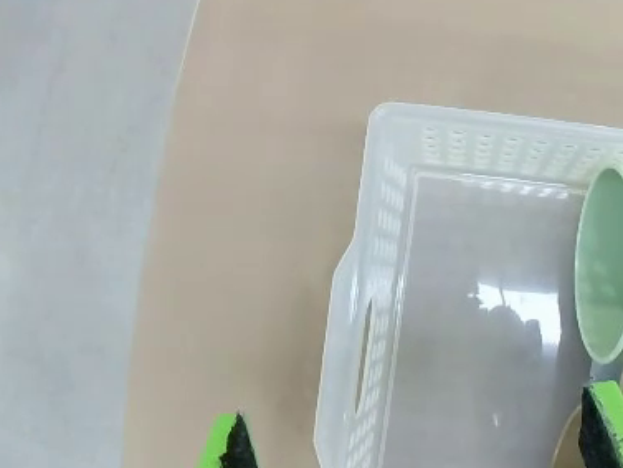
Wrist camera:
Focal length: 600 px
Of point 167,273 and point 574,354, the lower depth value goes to point 574,354.
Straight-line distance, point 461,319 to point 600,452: 183 millimetres.
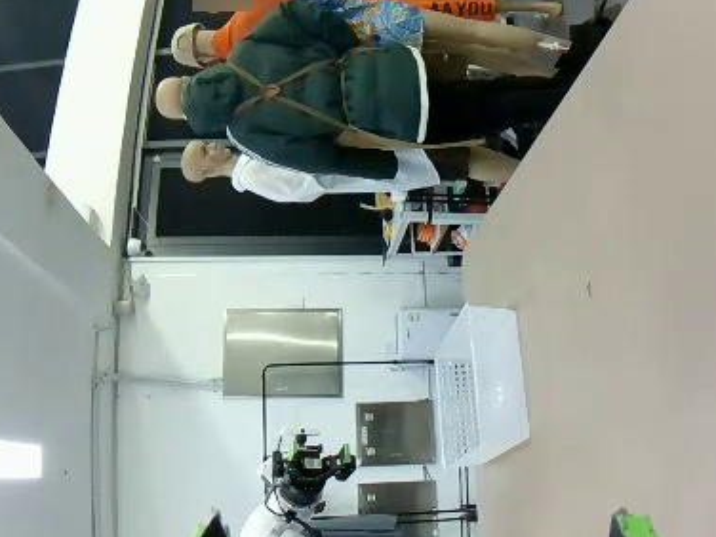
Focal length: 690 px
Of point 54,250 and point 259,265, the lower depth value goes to point 54,250.
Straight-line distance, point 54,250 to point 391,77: 2090 millimetres.
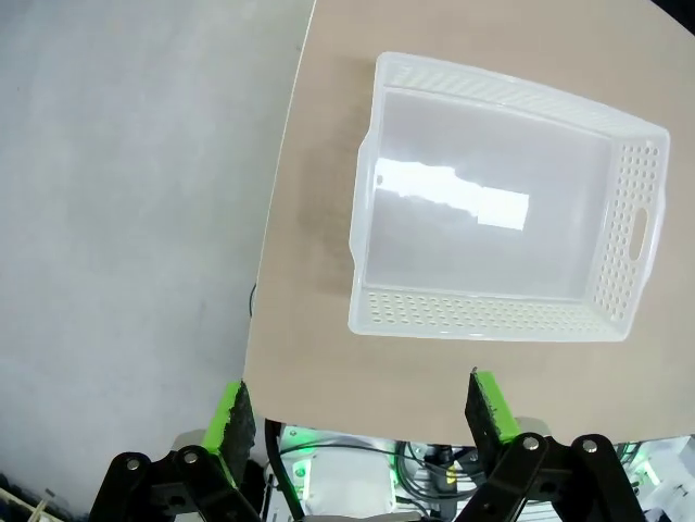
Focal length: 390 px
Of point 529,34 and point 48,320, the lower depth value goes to point 529,34.
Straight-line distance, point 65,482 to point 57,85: 2028 millimetres.
